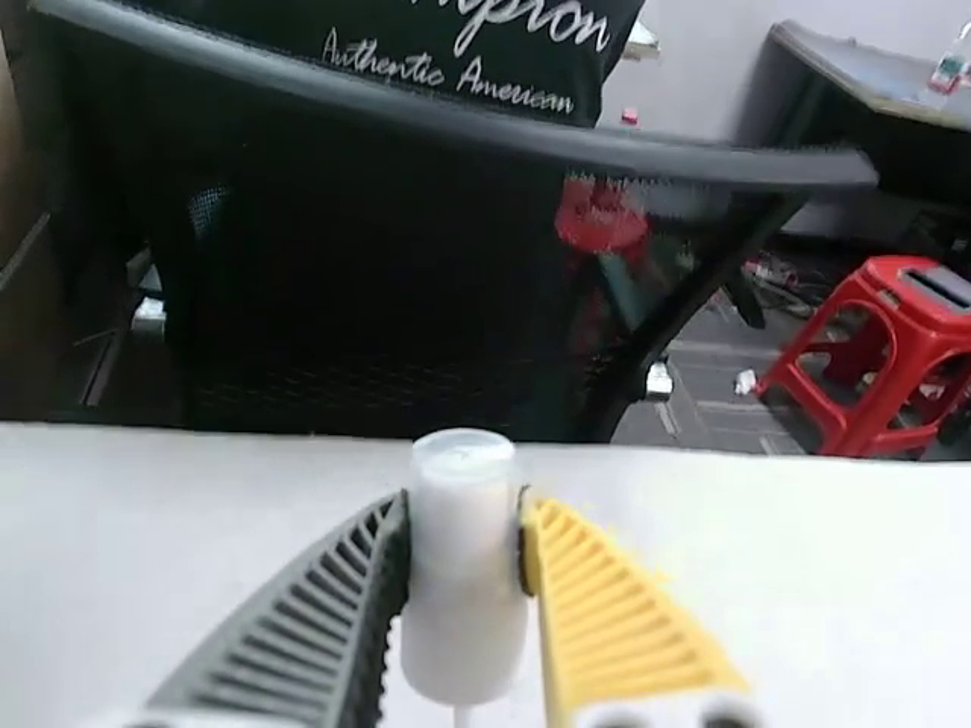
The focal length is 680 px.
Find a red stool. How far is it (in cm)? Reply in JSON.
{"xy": [895, 366], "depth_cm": 145.8}
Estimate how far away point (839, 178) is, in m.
0.41
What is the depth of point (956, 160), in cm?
205.2
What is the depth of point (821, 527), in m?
0.44
